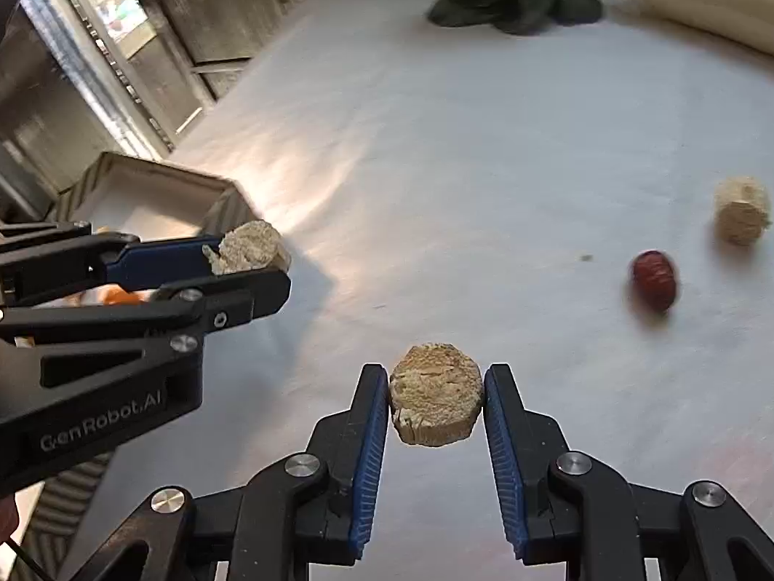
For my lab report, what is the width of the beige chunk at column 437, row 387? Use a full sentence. A gripper closing on the beige chunk at column 437, row 387 needs an opening of about 2.4 centimeters.
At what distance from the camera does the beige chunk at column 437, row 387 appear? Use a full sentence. The z-distance from the camera to the beige chunk at column 437, row 387 is 11.3 centimeters.
